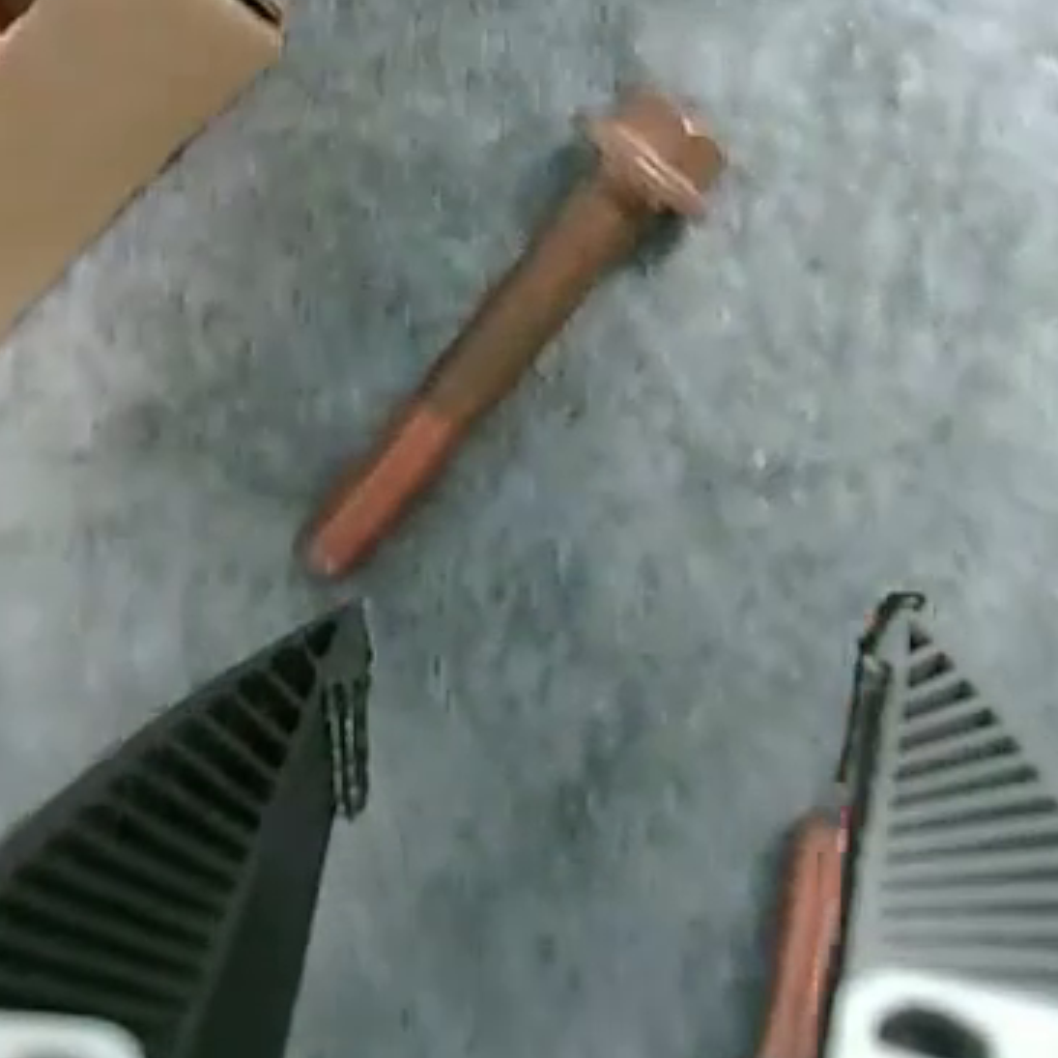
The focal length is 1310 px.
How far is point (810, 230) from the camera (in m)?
0.164
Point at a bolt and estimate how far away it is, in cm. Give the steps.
Position in the image: (520, 323)
Edge pixels: (322, 503), (695, 114)
Span in the image = √((695 - 322)² + (503 - 114)²) = 539 px
True span ≈ 7.0 cm
Distance from the camera = focal length × true span / span in the image = 1310 × 7.0 / 539 = 17.0 cm
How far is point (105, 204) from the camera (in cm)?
18.3
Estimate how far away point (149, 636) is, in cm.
18.7
